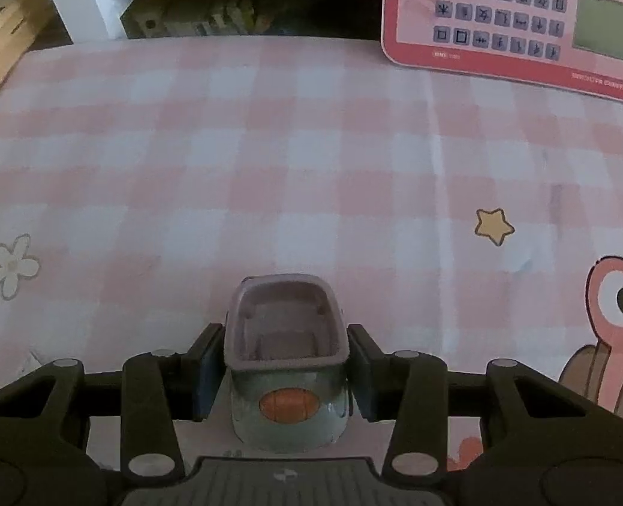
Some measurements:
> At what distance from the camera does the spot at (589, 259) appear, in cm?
19.1 centimetres.
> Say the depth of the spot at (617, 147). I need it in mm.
223 millimetres.
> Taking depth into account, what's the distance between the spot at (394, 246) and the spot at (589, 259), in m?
0.101 metres.
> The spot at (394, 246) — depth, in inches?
7.8 inches.
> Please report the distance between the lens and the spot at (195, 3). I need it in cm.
31.0 centimetres.
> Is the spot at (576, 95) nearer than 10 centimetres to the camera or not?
No.
